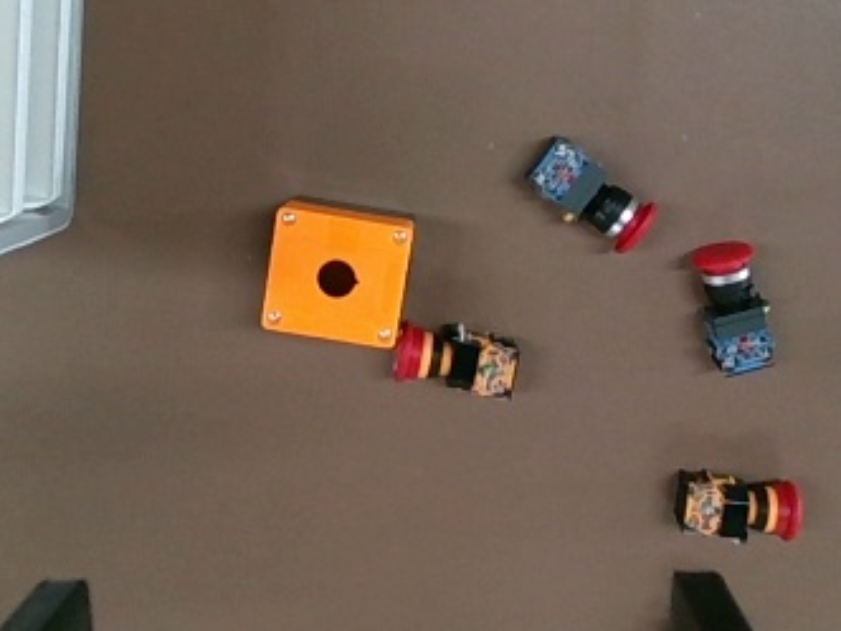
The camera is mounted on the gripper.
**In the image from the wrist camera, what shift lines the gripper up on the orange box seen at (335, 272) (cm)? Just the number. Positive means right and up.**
-5.5, 0.1

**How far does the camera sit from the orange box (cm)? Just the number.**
55.9

